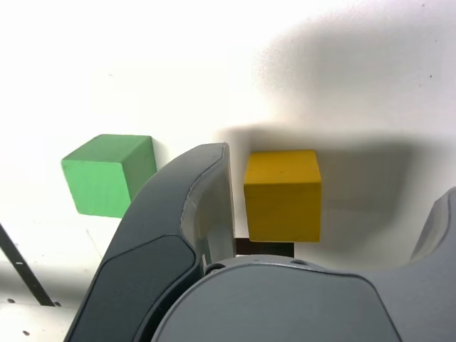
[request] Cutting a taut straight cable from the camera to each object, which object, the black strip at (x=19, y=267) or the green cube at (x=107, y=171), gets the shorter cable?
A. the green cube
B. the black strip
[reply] A. the green cube
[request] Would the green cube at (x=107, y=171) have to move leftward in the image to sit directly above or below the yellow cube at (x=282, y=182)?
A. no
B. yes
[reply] A. no
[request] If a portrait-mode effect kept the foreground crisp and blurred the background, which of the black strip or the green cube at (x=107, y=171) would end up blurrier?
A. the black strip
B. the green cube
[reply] A. the black strip
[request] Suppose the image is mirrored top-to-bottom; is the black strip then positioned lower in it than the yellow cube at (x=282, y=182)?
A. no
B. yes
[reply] A. no
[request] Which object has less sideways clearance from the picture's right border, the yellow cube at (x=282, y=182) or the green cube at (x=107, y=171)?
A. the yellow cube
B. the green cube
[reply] A. the yellow cube
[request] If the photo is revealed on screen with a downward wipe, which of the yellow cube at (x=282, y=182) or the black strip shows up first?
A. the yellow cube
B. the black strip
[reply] A. the yellow cube
